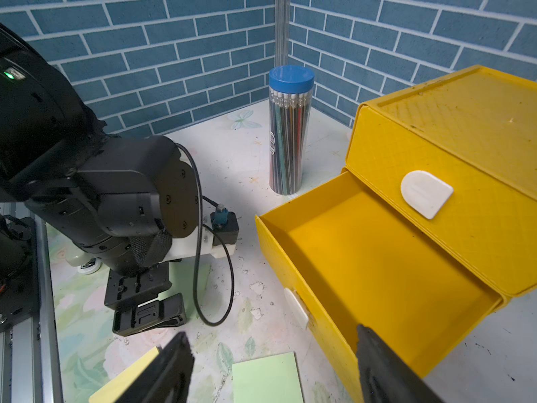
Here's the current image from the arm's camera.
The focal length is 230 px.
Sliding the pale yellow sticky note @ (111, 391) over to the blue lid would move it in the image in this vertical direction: up.
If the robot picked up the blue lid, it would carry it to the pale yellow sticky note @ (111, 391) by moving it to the left in the frame.
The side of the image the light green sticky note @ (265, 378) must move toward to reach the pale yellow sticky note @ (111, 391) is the left.
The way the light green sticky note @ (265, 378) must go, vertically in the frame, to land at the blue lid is up.
